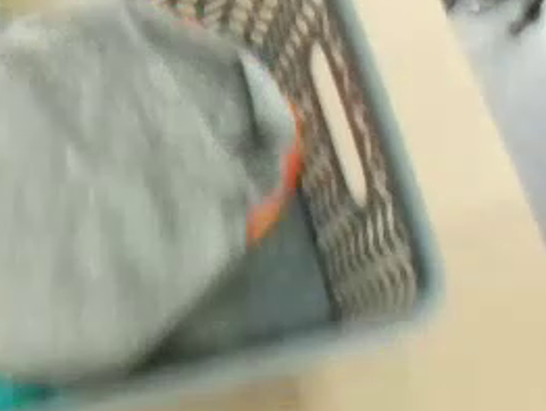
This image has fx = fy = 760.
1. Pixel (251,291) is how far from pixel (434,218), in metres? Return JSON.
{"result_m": 0.113}
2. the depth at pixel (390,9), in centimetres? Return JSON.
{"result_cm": 49.7}
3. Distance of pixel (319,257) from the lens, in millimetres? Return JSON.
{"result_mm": 427}
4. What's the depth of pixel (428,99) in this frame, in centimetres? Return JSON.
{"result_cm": 46.6}
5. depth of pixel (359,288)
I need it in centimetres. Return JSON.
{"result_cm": 39.7}
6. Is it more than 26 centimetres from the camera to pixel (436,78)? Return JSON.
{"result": true}
